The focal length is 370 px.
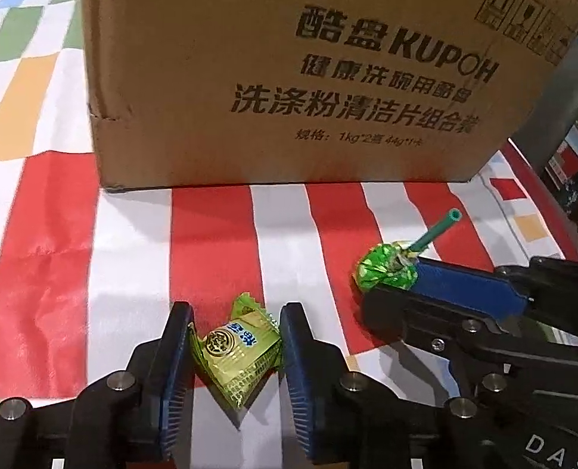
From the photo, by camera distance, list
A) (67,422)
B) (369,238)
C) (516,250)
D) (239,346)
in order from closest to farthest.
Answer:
(67,422) < (239,346) < (369,238) < (516,250)

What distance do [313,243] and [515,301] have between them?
0.310 feet

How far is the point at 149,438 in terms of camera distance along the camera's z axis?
2.52 inches

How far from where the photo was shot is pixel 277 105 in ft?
0.437

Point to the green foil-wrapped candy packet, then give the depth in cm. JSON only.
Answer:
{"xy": [238, 352], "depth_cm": 11.2}

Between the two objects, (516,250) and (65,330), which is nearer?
(65,330)

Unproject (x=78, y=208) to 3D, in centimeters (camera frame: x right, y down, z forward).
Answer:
(-9.2, -1.1, 14.2)

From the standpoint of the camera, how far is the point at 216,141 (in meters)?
0.142

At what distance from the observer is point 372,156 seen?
0.588 feet

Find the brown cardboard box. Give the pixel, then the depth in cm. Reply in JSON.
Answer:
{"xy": [301, 54], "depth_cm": 11.5}

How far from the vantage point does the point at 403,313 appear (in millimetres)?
127

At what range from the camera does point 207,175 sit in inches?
6.27

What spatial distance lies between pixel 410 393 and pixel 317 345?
0.071 meters

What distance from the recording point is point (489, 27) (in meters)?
0.119

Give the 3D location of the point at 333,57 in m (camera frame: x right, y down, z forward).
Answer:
(0.018, -0.063, 0.120)

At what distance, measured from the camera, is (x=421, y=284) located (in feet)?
0.499

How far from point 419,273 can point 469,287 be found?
0.077ft

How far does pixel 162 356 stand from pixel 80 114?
0.154 m

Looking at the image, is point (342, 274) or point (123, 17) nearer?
point (123, 17)
